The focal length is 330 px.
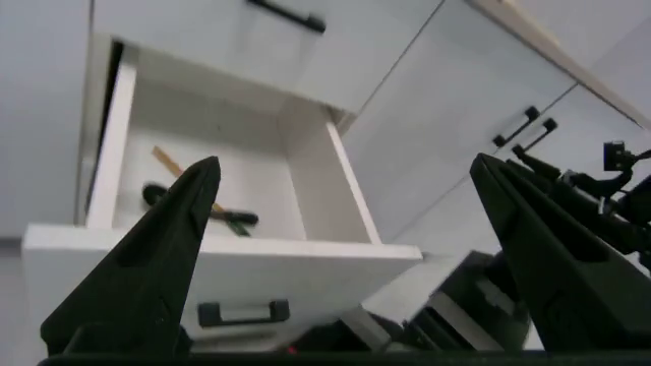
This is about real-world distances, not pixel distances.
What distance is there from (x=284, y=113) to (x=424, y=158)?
287 mm

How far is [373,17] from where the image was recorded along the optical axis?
0.385 meters

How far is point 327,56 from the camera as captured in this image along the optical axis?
41.2 cm

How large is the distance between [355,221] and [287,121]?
0.255 m

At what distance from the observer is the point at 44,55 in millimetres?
328

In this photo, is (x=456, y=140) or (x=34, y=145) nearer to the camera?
(x=34, y=145)

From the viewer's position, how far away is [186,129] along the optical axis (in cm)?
51.1

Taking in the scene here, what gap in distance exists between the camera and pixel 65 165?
1.467ft

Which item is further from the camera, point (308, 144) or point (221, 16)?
point (308, 144)

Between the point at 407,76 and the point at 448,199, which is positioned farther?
the point at 448,199

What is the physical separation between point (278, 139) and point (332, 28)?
27.0 cm

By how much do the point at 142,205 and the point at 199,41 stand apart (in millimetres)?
209

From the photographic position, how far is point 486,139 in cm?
66.0

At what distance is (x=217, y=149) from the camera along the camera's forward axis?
1.717ft

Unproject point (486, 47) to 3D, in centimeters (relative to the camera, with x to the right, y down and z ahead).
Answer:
(22.9, -19.6, 46.2)

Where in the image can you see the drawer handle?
(242, 312)

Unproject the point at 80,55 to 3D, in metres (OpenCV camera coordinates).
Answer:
(-0.249, -0.135, 0.338)

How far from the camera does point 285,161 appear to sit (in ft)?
1.938
